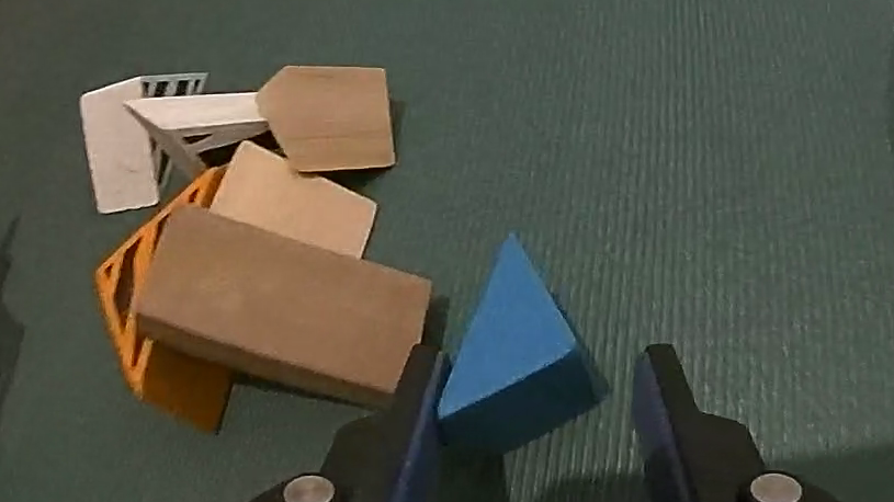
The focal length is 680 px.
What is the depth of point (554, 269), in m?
0.149
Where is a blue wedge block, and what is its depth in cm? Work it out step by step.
Location: (512, 354)
Endpoints: (442, 387), (565, 314)
Size in pixels = sqrt((565 - 442)**2 + (387 - 314)**2) = 143 px
Physical size ~ 2.4 cm
Depth = focal length * physical size / size in pixels = 680 * 2.4 / 143 = 11.4 cm
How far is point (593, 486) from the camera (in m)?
0.119
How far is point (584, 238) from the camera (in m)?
0.152
